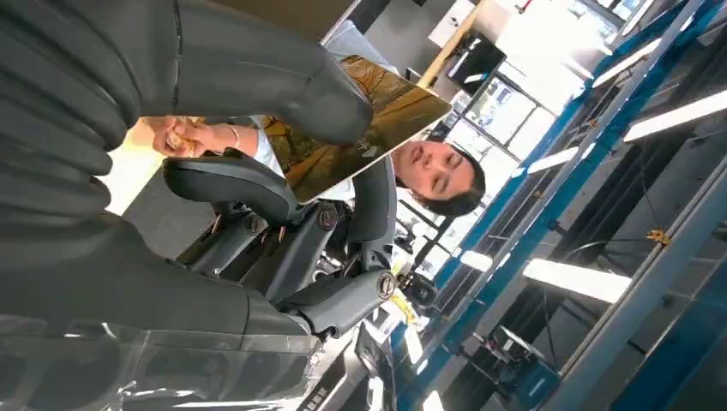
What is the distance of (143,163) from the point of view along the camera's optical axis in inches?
24.34

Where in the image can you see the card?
(401, 111)

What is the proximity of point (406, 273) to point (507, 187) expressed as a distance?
11.000 ft

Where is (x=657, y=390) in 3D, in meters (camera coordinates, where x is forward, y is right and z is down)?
(1.887, 1.505, 0.938)

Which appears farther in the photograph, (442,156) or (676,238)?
(676,238)

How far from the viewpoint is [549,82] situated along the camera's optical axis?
475.5cm

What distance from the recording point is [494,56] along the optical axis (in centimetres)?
320.1

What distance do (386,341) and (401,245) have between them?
337.9cm

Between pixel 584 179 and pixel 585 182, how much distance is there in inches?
1.80

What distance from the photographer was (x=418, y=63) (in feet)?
10.04

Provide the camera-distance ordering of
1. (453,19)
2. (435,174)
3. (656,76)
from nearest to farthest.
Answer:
(435,174) → (453,19) → (656,76)

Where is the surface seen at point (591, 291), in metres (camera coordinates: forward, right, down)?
(2.574, 1.588, 0.586)

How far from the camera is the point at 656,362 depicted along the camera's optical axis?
6.263 feet

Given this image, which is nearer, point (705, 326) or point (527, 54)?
point (705, 326)

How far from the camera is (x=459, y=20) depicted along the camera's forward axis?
2.73 m

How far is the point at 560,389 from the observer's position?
83.59 inches

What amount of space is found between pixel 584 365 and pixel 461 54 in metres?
2.50

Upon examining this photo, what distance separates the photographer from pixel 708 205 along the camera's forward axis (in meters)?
2.15
